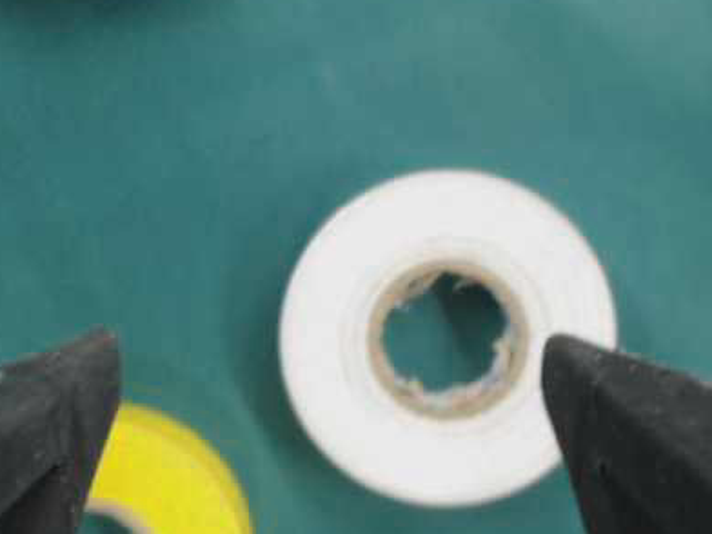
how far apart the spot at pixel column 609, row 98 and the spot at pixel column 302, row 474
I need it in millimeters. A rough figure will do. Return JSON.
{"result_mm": 121}
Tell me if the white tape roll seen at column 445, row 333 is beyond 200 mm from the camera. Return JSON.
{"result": true}
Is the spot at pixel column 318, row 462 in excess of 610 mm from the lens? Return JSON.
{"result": false}
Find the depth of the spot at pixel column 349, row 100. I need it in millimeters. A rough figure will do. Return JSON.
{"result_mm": 286}
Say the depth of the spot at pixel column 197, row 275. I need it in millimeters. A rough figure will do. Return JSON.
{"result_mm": 288}
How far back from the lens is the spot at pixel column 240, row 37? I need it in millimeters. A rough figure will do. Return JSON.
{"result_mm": 285}
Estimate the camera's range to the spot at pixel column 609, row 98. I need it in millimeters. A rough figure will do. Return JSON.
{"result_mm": 287}
